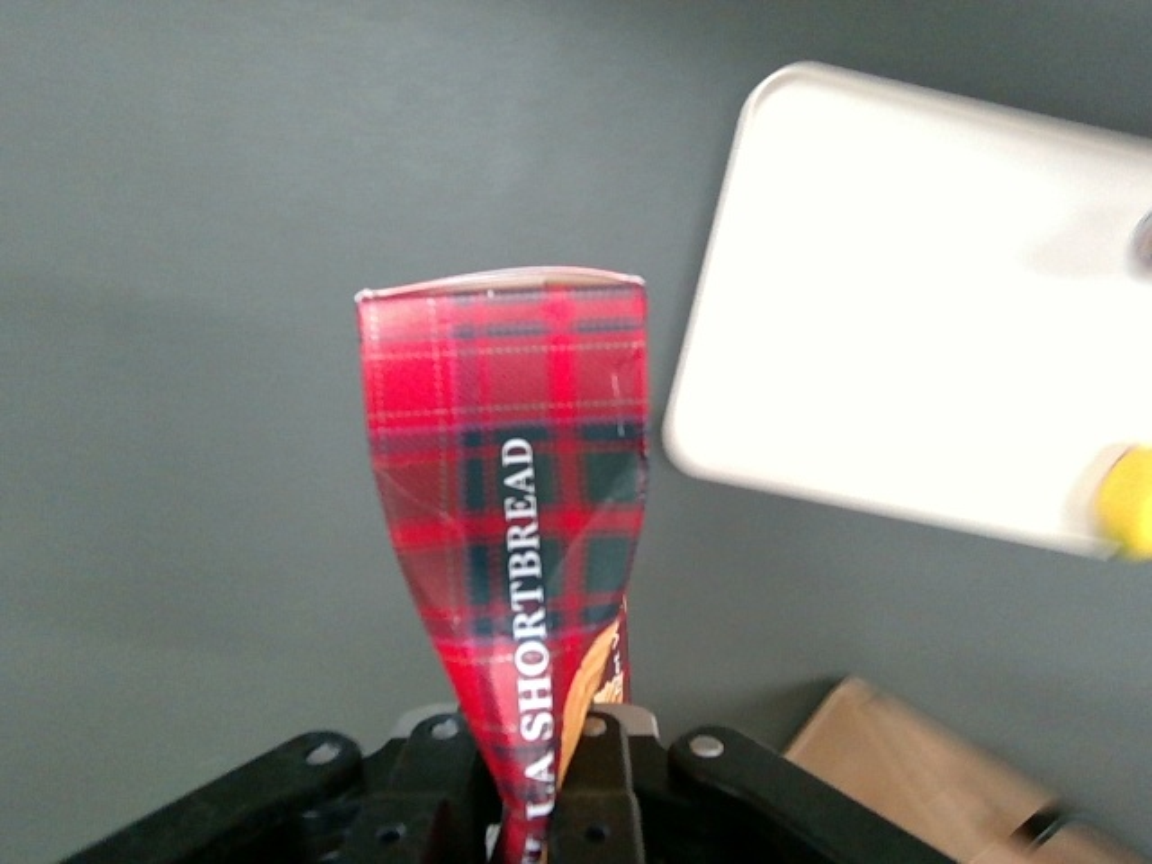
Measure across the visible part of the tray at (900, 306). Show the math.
Physical size: about 27.8 cm
Opposite edges: (901, 518), (985, 105)
Apparent size = sqrt((985 - 901)^2 + (518 - 105)^2) = 421 px
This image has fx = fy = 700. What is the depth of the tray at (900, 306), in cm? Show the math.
Depth = focal length * physical size / apparent size = 700 * 27.8 / 421 = 46.2 cm
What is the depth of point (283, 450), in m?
0.486
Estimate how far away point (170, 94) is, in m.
0.427
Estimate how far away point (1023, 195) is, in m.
0.450
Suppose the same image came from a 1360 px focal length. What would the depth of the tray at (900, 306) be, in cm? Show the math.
Depth = focal length * physical size / apparent size = 1360 * 27.8 / 421 = 89.8 cm
